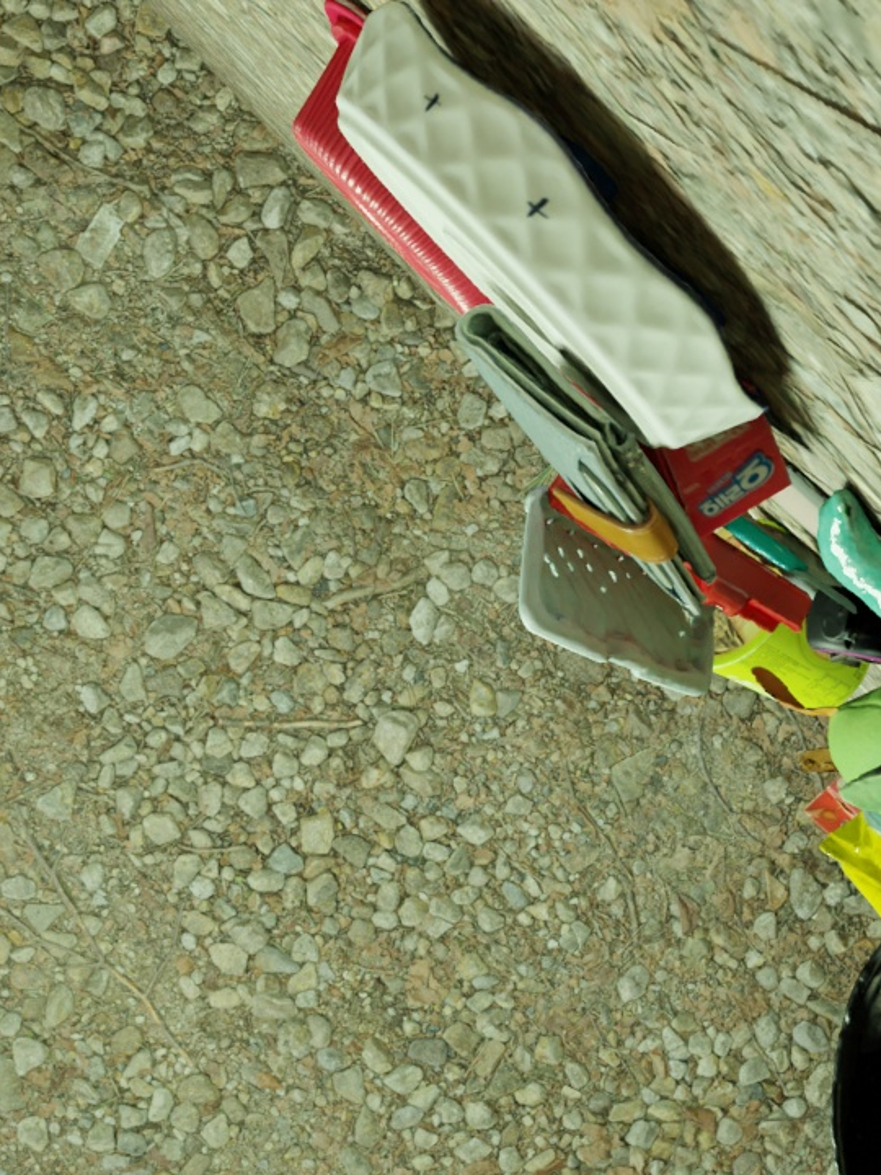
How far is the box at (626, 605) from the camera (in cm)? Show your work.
Endpoints: (522, 549), (713, 658)
Actual span ≈ 12.3 cm
Span in pixels = sqrt((713 - 522)^2 + (658 - 549)^2) = 220 px
Focal length ≈ 1500 px
Distance = focal length * actual span / span in pixels = 1500 * 12.3 / 220 = 83.9 cm
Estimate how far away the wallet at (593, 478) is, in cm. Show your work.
Endpoints: (455, 328), (700, 601)
Actual span ≈ 15.4 cm
Span in pixels = sqrt((700 - 455)^2 + (601 - 328)^2) = 367 px
Distance = focal length * actual span / span in pixels = 1500 * 15.4 / 367 = 62.9 cm
